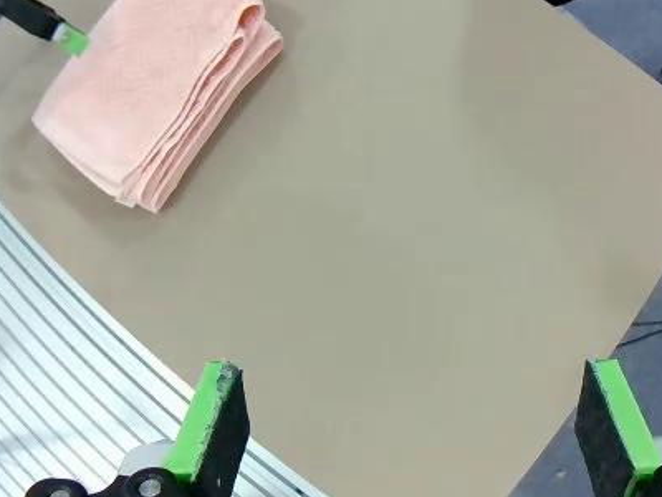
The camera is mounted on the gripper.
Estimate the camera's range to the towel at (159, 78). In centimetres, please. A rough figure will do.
62 cm, roughly.
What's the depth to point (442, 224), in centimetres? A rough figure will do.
It's about 62 cm away.
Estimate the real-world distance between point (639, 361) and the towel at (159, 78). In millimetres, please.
Roughly 1413 mm.
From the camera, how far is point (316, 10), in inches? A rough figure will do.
Approximately 26 in.
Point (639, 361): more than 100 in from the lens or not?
no
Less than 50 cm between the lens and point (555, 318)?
no
